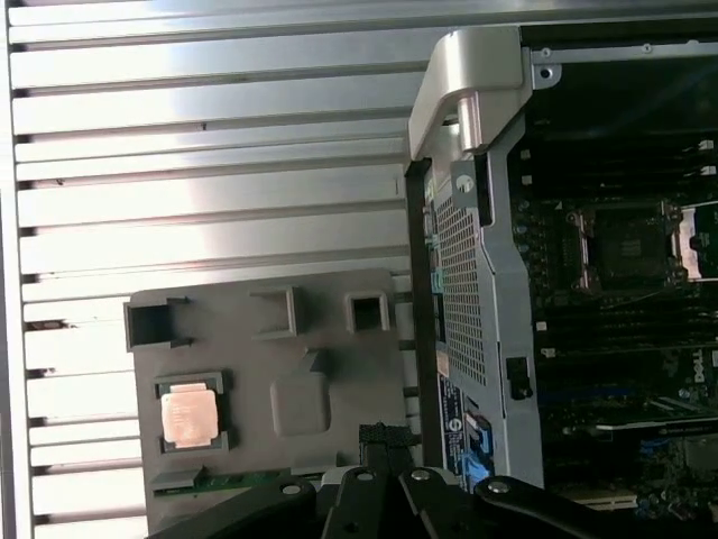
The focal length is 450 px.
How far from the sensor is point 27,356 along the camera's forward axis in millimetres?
365

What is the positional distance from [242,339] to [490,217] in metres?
0.23

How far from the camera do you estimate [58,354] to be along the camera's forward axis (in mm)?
367

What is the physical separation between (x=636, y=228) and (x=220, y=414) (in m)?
0.37

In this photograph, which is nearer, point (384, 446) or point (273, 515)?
point (273, 515)

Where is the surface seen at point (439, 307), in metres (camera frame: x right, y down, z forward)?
(0.061, 0.024, 0.336)

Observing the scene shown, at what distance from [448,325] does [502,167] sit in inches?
4.91

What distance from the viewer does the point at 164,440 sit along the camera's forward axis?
34.9 centimetres

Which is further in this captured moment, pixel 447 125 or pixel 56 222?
pixel 56 222

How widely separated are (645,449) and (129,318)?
41.3 cm

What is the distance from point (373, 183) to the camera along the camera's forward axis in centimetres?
37.8

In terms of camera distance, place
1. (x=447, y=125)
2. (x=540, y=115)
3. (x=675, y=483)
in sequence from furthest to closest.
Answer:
1. (x=675, y=483)
2. (x=540, y=115)
3. (x=447, y=125)

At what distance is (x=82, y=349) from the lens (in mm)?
367

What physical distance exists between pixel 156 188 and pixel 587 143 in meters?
0.36

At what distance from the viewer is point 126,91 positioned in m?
0.38

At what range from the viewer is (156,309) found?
0.36 meters

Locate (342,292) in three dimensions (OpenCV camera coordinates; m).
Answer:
(-0.013, 0.014, 0.368)

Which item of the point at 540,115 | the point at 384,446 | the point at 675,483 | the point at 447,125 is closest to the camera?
the point at 384,446

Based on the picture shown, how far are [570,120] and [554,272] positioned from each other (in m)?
0.12

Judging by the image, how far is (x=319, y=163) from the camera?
0.38 m

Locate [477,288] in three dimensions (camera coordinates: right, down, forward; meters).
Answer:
(0.062, 0.007, 0.234)

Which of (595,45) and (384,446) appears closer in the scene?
(384,446)

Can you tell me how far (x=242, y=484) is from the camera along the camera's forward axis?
0.34 meters
